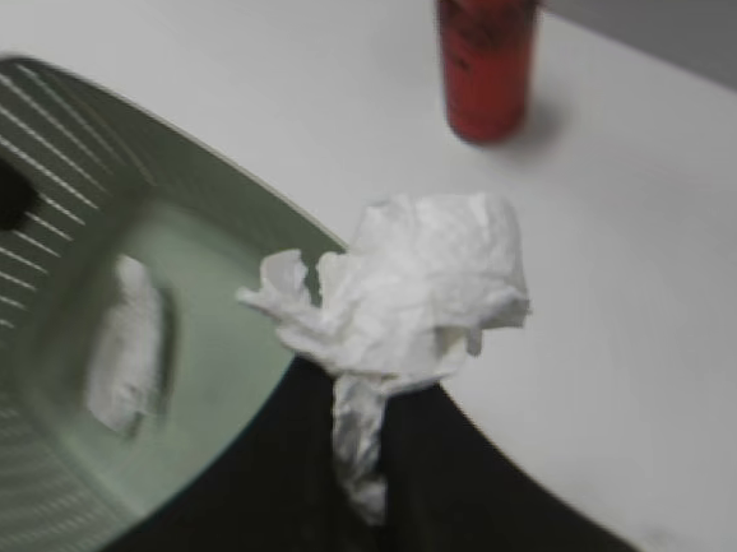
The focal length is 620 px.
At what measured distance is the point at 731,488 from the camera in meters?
0.30

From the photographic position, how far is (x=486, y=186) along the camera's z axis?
366mm

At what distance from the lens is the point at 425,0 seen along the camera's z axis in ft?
1.35

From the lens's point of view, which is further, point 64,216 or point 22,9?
point 22,9

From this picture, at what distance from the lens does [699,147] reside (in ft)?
1.15

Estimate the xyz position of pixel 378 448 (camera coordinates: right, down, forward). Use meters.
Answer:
(0.001, 0.026, 0.096)

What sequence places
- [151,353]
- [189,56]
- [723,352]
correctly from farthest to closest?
[189,56] → [151,353] → [723,352]

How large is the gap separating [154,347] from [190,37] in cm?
22.2

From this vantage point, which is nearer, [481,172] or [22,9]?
[481,172]

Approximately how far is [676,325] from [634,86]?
0.470 ft

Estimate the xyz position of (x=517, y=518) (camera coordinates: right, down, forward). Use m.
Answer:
(0.015, 0.024, 0.064)

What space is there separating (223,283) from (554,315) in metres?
0.19

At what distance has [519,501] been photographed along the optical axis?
68mm

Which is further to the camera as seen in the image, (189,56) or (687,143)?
(189,56)

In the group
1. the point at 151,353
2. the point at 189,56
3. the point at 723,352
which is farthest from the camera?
the point at 189,56

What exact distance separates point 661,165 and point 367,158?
0.17 meters

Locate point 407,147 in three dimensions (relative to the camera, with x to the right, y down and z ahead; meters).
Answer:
(0.024, -0.080, 0.383)

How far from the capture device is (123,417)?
1.204ft

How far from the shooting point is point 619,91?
36.8 cm

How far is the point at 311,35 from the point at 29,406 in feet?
0.96

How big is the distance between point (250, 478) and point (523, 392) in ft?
0.91

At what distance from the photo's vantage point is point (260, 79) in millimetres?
419

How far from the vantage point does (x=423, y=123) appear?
385 mm
